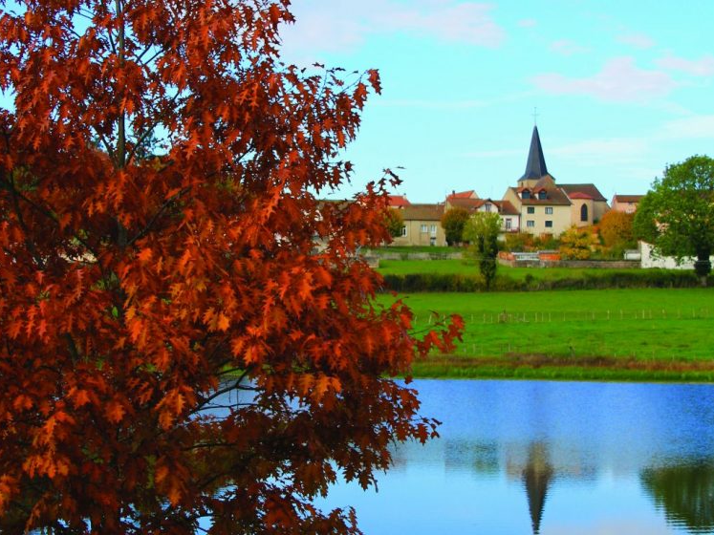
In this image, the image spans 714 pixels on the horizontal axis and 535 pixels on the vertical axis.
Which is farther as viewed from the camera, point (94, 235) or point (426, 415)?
point (426, 415)

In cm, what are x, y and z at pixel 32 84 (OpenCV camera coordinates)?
(-289, -163, 778)

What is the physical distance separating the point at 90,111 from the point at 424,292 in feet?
204

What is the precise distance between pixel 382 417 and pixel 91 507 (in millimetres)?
2607

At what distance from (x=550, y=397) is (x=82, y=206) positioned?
83.1 feet

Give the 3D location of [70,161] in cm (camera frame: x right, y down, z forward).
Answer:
(-259, -95, 787)

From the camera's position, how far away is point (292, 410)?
28.9 feet

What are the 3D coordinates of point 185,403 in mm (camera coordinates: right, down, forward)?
(-1415, 1126, 7210)

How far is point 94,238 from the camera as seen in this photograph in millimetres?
8687

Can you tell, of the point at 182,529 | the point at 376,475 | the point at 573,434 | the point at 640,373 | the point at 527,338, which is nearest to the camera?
the point at 182,529

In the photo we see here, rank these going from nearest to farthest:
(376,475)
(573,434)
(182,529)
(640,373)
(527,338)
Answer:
(182,529)
(376,475)
(573,434)
(640,373)
(527,338)

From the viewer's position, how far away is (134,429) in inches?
313

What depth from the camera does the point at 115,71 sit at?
800 cm

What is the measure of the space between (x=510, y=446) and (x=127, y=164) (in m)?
17.0

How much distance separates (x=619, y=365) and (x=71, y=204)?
1232 inches

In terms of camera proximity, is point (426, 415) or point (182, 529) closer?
point (182, 529)

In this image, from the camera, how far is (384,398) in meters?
7.90

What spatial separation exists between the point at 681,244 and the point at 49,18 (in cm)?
7747

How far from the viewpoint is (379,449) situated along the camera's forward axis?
772cm

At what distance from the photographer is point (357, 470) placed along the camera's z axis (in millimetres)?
8110

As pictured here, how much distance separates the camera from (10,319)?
675 centimetres

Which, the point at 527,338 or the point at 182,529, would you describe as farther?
the point at 527,338

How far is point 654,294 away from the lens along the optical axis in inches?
2705
